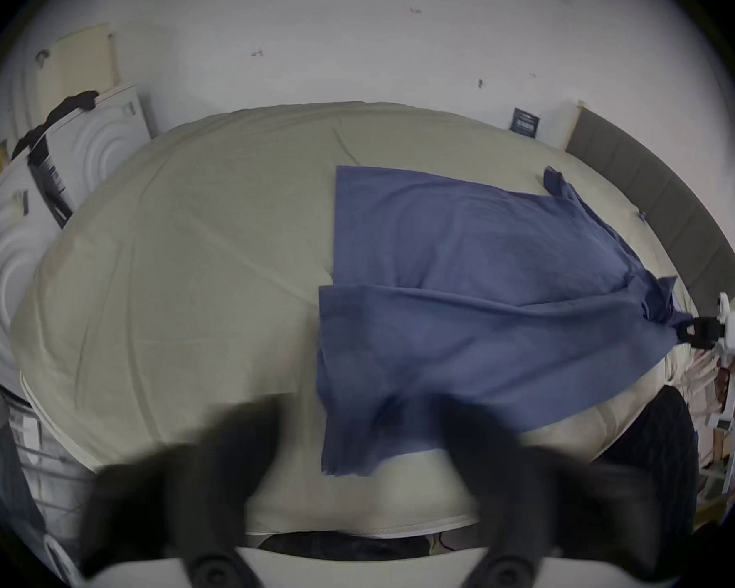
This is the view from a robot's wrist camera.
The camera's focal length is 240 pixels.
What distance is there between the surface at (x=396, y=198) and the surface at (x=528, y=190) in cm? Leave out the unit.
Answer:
31.3
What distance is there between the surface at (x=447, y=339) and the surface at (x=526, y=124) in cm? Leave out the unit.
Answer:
136.4
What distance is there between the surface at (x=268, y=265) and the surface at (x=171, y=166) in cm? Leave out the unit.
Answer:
46.2
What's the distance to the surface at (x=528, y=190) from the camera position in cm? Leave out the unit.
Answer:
38.0
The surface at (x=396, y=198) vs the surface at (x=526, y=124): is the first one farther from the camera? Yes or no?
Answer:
no
